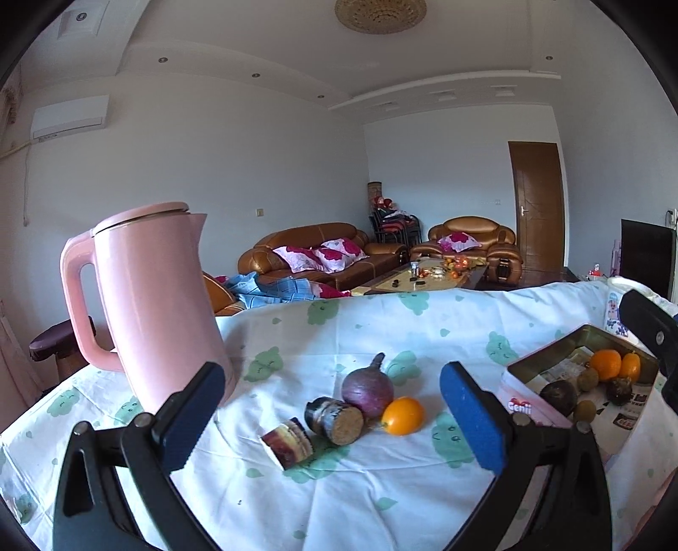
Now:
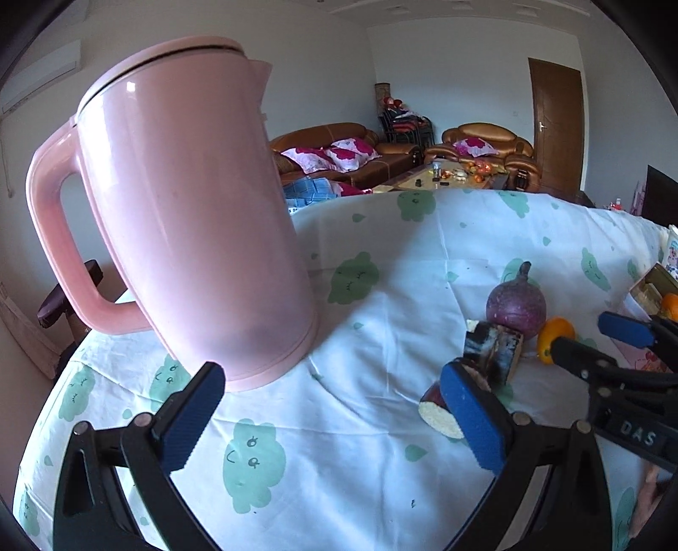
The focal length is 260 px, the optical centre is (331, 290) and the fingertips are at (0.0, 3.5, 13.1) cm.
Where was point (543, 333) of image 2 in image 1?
[386, 409]
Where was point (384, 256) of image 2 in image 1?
[289, 350]
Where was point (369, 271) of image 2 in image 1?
[276, 360]
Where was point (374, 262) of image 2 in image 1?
[280, 355]
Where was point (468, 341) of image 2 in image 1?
[308, 408]
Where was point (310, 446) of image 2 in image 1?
[196, 457]
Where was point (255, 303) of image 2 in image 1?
[186, 371]
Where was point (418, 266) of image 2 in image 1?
[313, 359]
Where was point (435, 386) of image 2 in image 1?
[268, 434]
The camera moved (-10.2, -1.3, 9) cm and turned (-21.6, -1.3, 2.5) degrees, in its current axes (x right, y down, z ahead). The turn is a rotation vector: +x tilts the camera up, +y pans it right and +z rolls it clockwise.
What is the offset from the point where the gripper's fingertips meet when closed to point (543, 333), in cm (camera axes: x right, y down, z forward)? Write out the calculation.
Match in image 1: (386, 409)
Lens distortion: too large to triangulate
Depth by eye: about 14.2 cm
Right of the camera: about 15.7 cm
Down from the camera: about 3.2 cm
From the fingertips = (right, down, depth) - fingertips = (15.7, 3.2, 14.2) - (0.0, 3.5, 13.1) = (15.7, -0.3, 1.1) cm
Would the fingertips close on that exact spot? no
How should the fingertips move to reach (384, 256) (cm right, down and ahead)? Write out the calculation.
Match in image 1: (289, 350)
Lens distortion: small
Without the rotation = (289, 350) rotated by (21.6, 1.3, -2.5) degrees = (296, 252)
Shift in x = 296 - 384 = -88 px
Pixels from centre = 296 - 331 = -35 px
Depth = (focal length * move right - pixels from centre * move ahead) / shift = (260 * (-10.2) - (-35) * 9) / (-88) = (-2652 - (-315)) / (-88) = -2337 / (-88) = 26.6 cm
Right of the camera: about 5.6 cm
Down from the camera: about -3.5 cm
From the fingertips = (right, down, depth) - fingertips = (5.6, -3.5, 26.6) - (0.0, 3.5, 13.1) = (5.6, -7.0, 13.5) cm
Would the fingertips close on that exact spot? no
